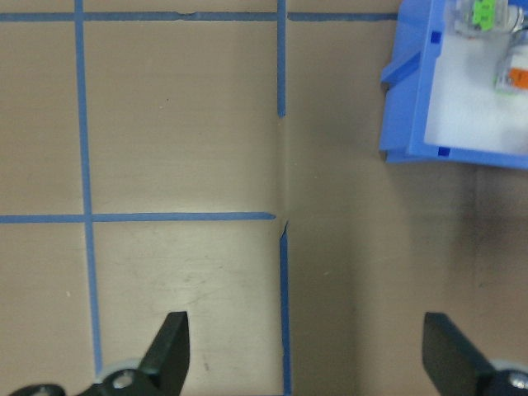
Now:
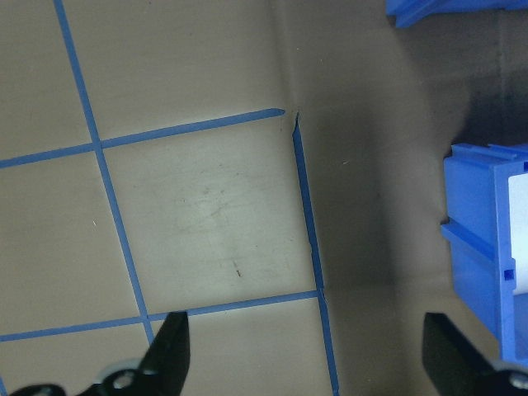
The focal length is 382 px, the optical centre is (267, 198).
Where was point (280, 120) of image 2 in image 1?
[270, 224]
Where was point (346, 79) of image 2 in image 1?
[336, 197]
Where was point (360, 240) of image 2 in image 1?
[330, 350]
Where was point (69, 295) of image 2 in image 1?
[24, 364]
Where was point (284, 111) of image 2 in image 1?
[275, 217]
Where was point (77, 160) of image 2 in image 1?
[66, 229]
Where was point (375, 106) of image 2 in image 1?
[360, 226]
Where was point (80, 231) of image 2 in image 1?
[51, 299]
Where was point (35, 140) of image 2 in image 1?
[28, 203]
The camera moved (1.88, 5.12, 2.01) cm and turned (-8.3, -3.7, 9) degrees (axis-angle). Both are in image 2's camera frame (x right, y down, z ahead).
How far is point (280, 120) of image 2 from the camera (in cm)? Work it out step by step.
Match in image 1: (270, 224)
Lens distortion: small
Corrected for the turn = (270, 224) rotated by (8.3, 3.7, -9) degrees = (294, 166)
Parallax in y = 166 - 120 = 46 px
Pixels from centre = 166 - 198 = -32 px
Depth = (focal length * move down - pixels from centre * move ahead) / parallax = (382 * 5.12 - (-32) * 2.01) / 46 = (1955.84 - (-64.32)) / 46 = 2020.16 / 46 = 43.9 cm
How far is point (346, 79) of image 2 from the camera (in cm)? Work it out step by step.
Match in image 1: (336, 197)
Lens distortion: small
Corrected for the turn = (336, 197) rotated by (8.3, 3.7, -9) degrees = (357, 128)
Parallax in y = 128 - 79 = 49 px
Pixels from centre = 128 - 198 = -70 px
Depth = (focal length * move down - pixels from centre * move ahead) / parallax = (382 * 5.12 - (-70) * 2.01) / 49 = (1955.84 - (-140.7)) / 49 = 2096.54 / 49 = 42.8 cm
